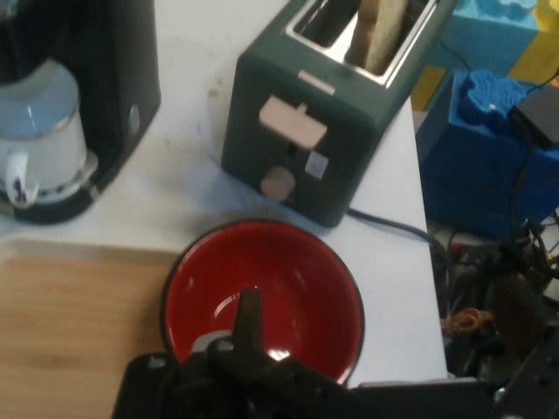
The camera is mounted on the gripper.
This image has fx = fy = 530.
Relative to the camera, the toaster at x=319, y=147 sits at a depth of 0.43m.
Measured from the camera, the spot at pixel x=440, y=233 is 1.18m away.
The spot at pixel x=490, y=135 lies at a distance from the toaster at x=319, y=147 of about 0.65m.
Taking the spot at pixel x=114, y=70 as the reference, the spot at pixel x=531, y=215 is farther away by 0.64m.
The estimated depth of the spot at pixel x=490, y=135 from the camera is 0.98m.
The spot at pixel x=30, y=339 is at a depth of 0.41m.
